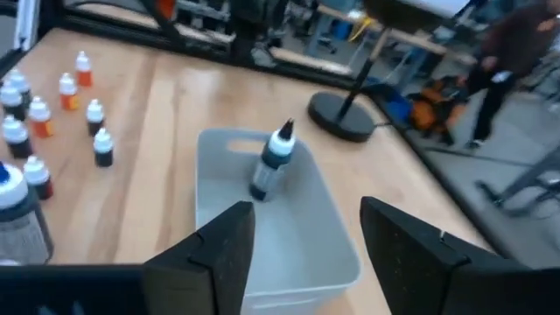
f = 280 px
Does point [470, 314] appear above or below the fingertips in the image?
Below
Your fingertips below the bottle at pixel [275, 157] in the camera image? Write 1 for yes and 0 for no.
1
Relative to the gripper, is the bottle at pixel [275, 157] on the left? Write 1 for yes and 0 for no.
1
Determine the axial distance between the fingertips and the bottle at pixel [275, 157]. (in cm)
Approx. 20.6 cm
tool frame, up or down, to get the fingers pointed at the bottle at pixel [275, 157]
Down
